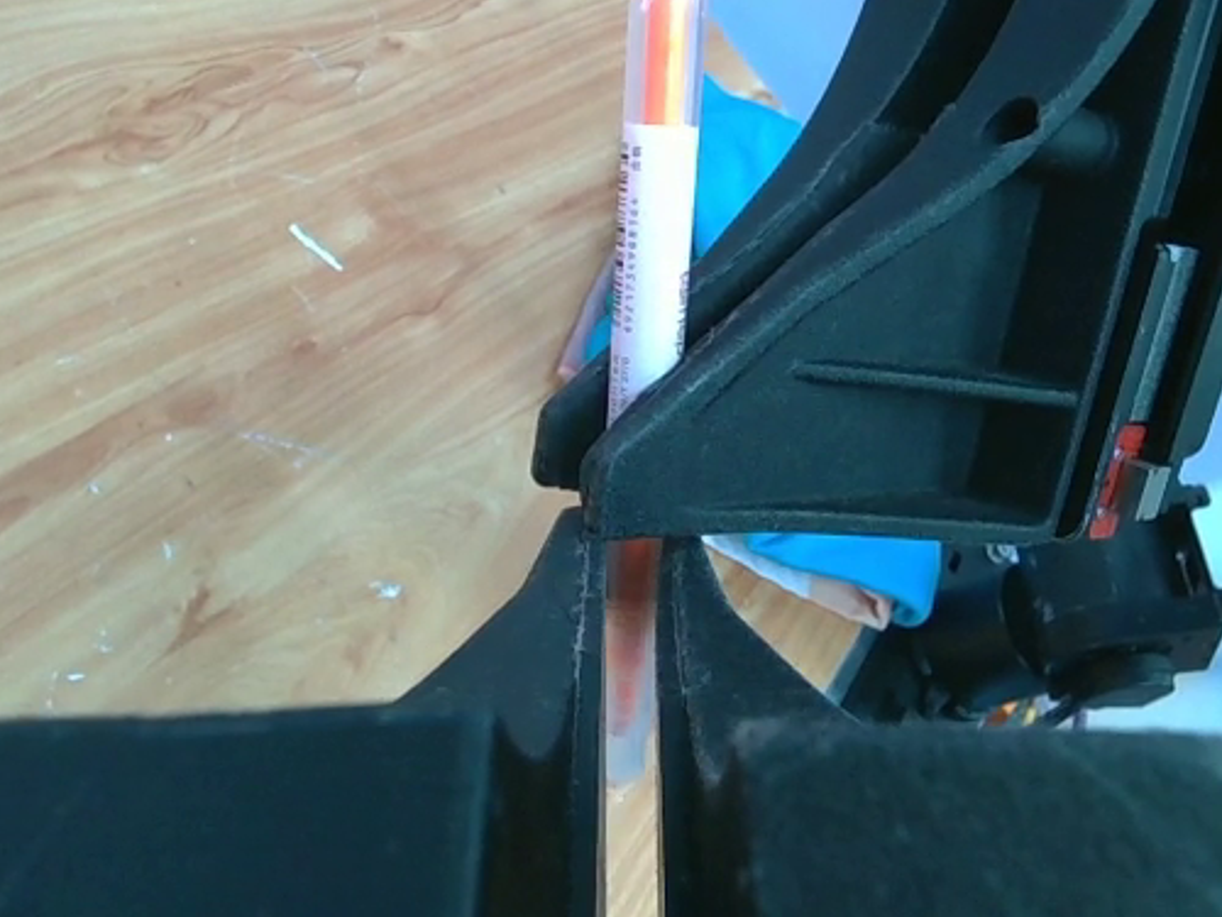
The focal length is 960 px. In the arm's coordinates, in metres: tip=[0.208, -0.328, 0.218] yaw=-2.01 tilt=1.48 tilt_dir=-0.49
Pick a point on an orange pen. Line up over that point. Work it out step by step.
Orange pen: pixel (653, 196)
Going straight down, the gripper lands at: (635, 540)
Gap right in the picture ≈ -0.026 m
Gap up in the picture ≈ 0.022 m
Picture right, in the arm's axes = (cos(yaw), sin(yaw)) = (cos(-2.01), sin(-2.01)) = (-0.425, -0.905)
Picture up, in the arm's axes = (-sin(yaw), cos(yaw)) = (0.905, -0.425)
Move = gap right × picture right + gap up × picture up = -0.026 × (-0.425, -0.905) + 0.022 × (0.905, -0.425) = (0.031, 0.014) m
New position = tip + move = (0.208, -0.328) + (0.031, 0.014) = (0.239, -0.314) m
Length of the move = √(0.031² + 0.014²) = 0.034 m
Lined up before moving (within 0.02 m)? 0.034 ≥ 0.02, so no
